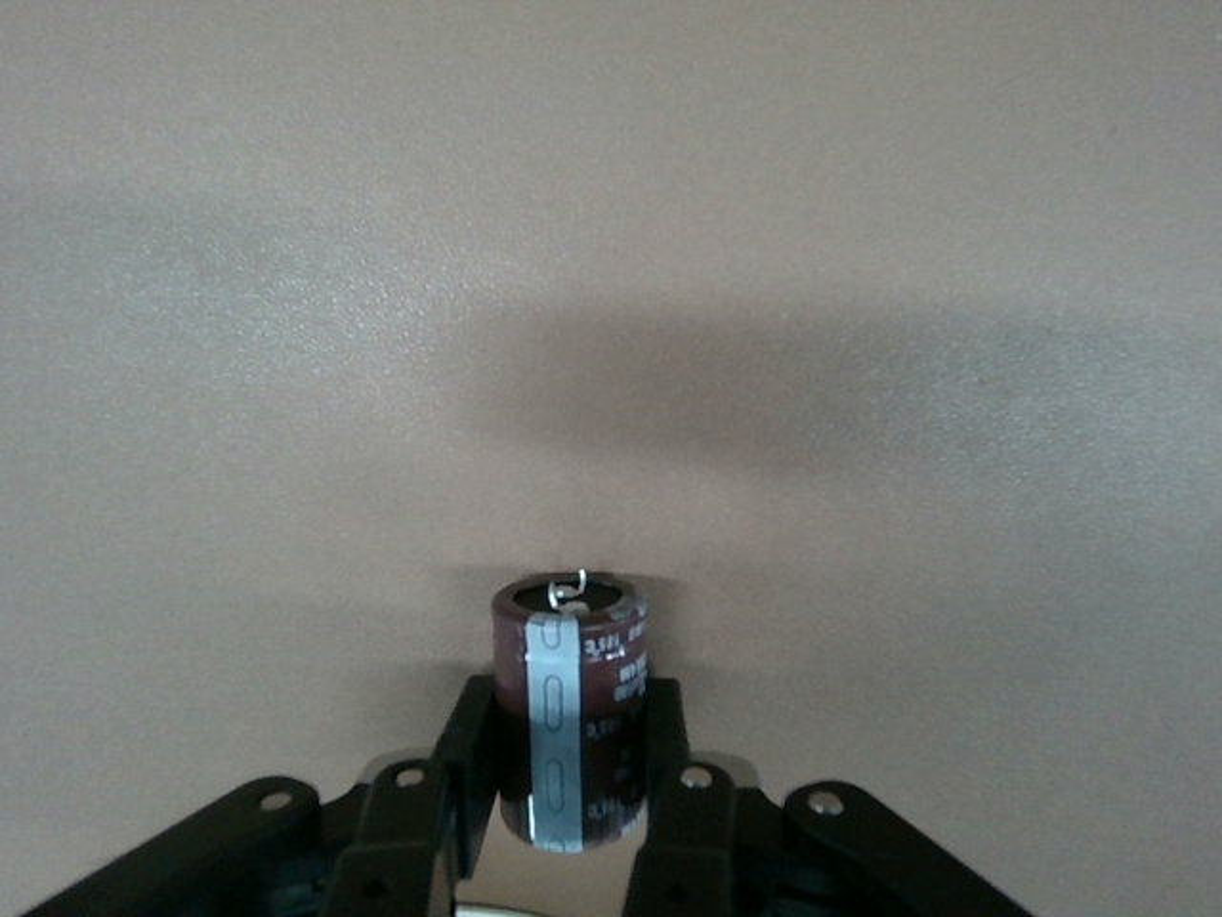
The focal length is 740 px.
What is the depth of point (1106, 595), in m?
0.159
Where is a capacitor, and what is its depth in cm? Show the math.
Pixel: (569, 658)
Edges: (569, 574), (569, 851)
Apparent size = 851 - 574 = 277 px
Real size: about 5.3 cm
Depth = focal length * real size / apparent size = 740 * 5.3 / 277 = 14.2 cm
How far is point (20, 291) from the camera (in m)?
0.150
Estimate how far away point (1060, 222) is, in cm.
14.7
